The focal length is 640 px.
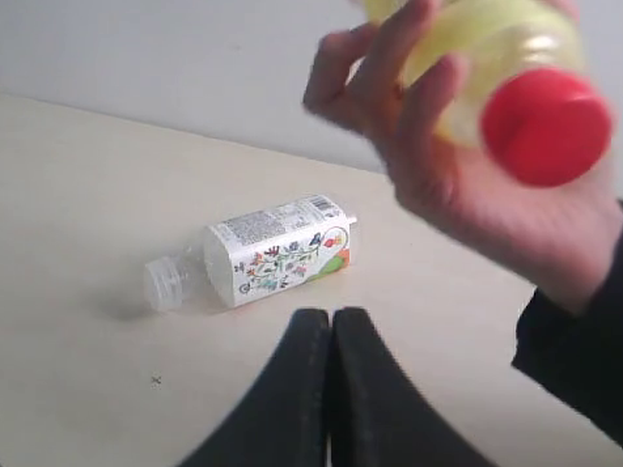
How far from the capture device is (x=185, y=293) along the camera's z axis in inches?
20.63

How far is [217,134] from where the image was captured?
85.5 centimetres

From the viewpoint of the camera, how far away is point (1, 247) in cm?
62.3

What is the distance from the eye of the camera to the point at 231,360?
0.493 m

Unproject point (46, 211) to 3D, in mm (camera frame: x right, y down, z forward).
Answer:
(-276, -24, 684)

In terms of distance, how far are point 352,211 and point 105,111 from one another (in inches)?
17.38

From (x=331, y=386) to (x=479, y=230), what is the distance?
0.483 feet

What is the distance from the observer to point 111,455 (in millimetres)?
422

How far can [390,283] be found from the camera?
576 mm

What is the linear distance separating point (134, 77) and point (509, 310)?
1.930 feet

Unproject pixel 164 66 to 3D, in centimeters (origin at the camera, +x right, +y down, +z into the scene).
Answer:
(-19.3, -21.9, 83.5)

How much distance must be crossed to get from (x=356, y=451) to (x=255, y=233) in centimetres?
45.6

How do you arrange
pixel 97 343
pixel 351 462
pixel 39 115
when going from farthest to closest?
pixel 39 115 → pixel 97 343 → pixel 351 462

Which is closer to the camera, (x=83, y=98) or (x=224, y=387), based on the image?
(x=224, y=387)

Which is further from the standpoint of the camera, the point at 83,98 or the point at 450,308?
the point at 83,98

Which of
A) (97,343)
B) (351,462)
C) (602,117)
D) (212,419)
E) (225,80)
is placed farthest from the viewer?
(225,80)

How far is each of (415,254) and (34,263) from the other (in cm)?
35.1

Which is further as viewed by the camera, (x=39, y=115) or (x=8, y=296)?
(x=39, y=115)

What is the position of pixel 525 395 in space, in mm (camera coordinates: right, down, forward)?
(150, 113, 463)

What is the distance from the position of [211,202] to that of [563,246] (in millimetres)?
508

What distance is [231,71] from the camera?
2.601ft

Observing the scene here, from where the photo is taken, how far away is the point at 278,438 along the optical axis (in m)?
0.077

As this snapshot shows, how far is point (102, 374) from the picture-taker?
481 mm
